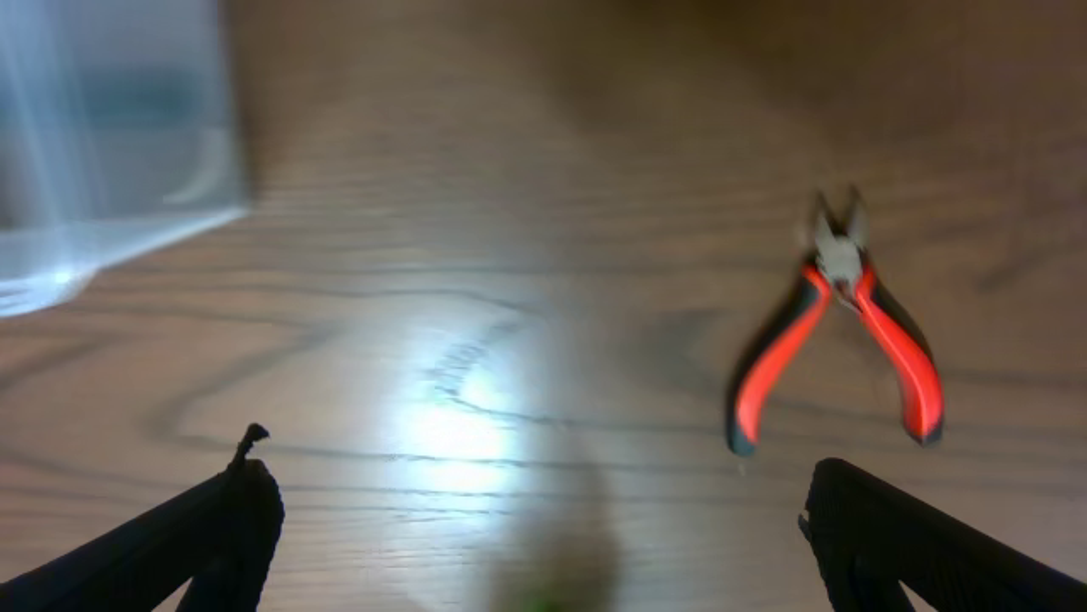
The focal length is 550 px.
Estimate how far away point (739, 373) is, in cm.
23.0
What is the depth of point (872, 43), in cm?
19.2
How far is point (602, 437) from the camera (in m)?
0.24
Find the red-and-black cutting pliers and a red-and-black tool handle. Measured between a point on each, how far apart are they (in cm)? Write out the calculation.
Red-and-black cutting pliers: at (836, 271), depth ≈ 20.6 cm
Red-and-black tool handle: at (778, 340), depth ≈ 21.3 cm
Offset across the image ≈ 3.3 cm
Depth offset = 21.3 - 20.6 = 0.7 cm
Total distance = √(offset across the image² + depth offset²) = √(3.3² + 0.7²) = 3.4 cm
